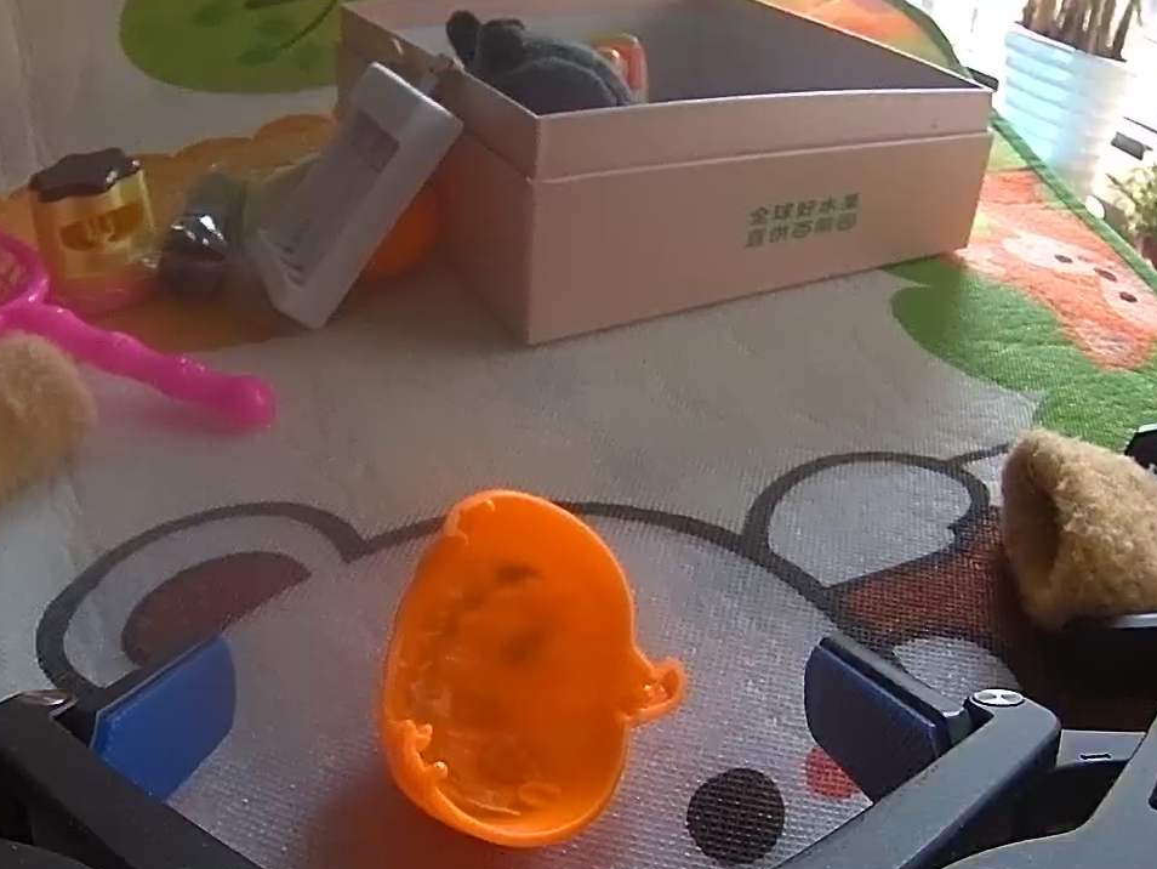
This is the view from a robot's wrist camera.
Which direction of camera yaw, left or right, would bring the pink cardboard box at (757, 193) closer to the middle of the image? right
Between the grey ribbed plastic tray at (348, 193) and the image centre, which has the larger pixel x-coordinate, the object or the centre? the centre
